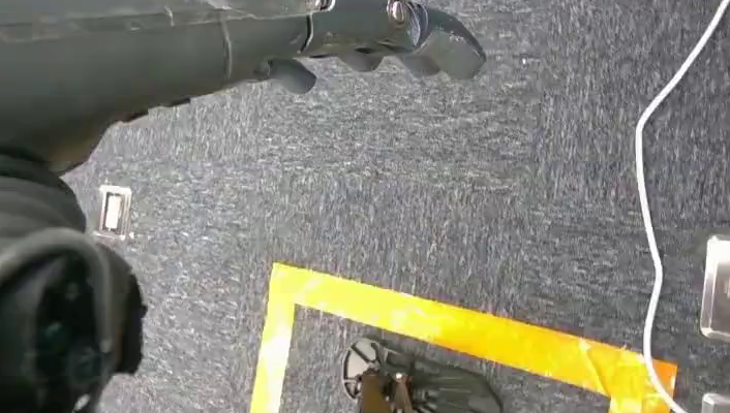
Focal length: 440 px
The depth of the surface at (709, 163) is 48 cm.
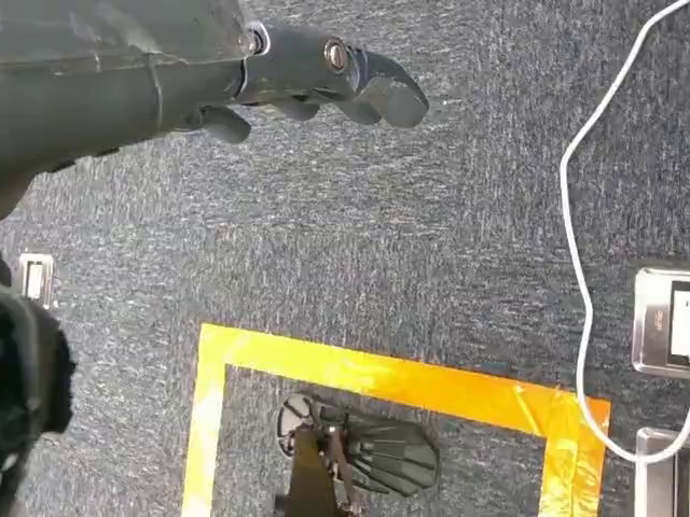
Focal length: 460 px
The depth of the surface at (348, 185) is 67 cm.
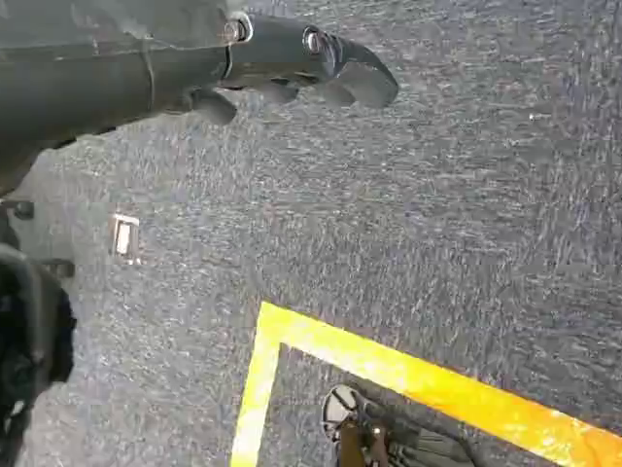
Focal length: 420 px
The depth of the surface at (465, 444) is 55 cm.
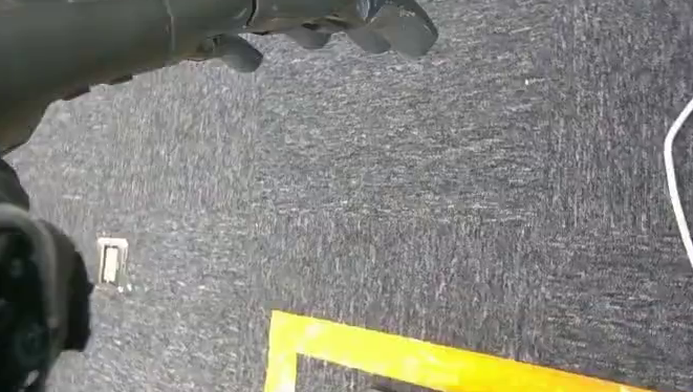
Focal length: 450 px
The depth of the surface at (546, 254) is 54 cm.
